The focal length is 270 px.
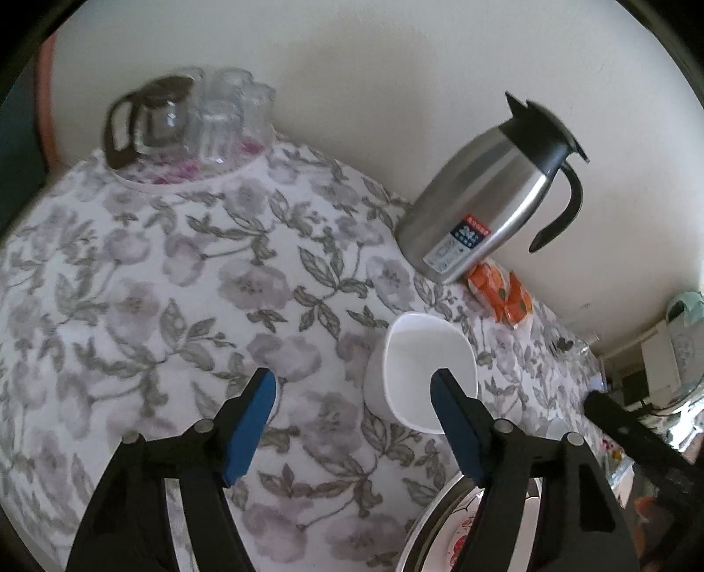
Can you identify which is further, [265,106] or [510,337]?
[510,337]

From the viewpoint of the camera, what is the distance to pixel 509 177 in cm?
23.3

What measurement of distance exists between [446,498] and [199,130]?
46.1 centimetres

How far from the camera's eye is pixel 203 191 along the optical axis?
281 mm

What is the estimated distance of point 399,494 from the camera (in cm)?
21.6

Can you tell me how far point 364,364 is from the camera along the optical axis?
268 mm

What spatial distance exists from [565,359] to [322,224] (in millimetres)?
564

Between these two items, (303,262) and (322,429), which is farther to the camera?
(303,262)

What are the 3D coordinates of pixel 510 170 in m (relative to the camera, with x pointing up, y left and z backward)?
(0.141, -0.170, -0.227)

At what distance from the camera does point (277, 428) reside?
20.7 cm

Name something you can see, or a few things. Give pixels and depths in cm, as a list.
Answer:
- white square bowl [423,374]: 28.8 cm
- metal basin [436,515]: 16.0 cm
- steel jug [489,207]: 26.1 cm
- flowered tablecloth [176,308]: 21.3 cm

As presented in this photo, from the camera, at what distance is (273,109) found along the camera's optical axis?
1.221 ft

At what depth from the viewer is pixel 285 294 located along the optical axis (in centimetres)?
26.8

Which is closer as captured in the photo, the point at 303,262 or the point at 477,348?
the point at 303,262

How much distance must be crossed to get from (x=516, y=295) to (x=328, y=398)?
1.123 ft

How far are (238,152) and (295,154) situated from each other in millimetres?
102

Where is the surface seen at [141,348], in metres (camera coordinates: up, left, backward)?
(-0.040, 0.185, -0.183)

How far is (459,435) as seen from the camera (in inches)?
3.15
